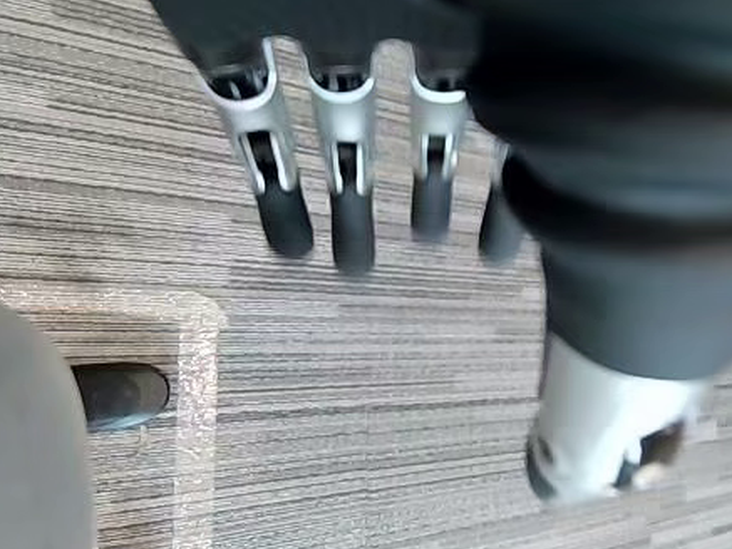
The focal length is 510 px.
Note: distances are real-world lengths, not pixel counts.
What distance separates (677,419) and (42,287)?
0.55m

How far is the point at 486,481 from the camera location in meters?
0.69

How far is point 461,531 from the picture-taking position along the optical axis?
0.67 meters

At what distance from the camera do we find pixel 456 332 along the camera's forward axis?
68.5 centimetres

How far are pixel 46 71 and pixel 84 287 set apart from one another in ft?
0.68

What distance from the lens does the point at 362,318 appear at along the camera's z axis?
0.64 meters

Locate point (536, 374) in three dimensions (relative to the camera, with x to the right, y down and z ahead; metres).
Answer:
(0.261, 0.151, 0.735)

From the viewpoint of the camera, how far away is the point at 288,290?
0.60m

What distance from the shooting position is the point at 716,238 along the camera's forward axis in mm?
61

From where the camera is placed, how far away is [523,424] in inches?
28.33

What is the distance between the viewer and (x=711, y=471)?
0.88 m

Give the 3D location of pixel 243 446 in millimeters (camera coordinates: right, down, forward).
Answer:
(-134, 192, 566)

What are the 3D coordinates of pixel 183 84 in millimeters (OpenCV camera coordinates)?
(-190, -200, 571)

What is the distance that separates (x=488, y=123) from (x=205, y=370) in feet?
1.77

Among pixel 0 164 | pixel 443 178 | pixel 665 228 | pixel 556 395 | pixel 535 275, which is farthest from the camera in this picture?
pixel 535 275

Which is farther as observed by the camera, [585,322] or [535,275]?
[535,275]

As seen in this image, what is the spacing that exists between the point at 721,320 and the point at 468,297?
0.63m

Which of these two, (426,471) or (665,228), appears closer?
(665,228)

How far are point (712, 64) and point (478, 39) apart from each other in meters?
0.03

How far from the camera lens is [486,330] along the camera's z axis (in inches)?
27.79

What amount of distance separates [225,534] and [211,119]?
45.3 cm

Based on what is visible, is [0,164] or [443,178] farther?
[0,164]

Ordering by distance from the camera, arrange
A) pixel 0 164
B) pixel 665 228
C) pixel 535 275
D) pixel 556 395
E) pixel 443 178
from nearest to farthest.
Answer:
pixel 665 228
pixel 556 395
pixel 443 178
pixel 0 164
pixel 535 275
